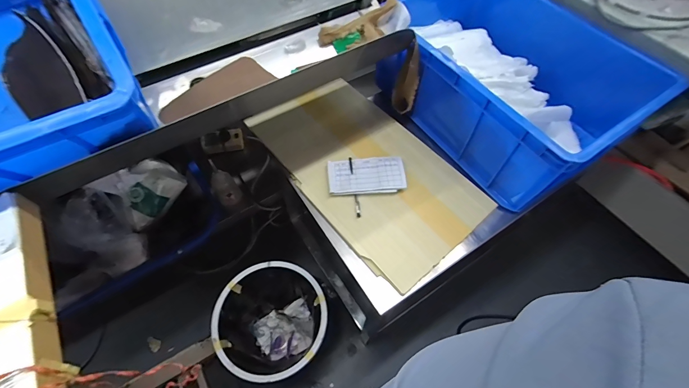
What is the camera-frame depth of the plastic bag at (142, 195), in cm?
70.9
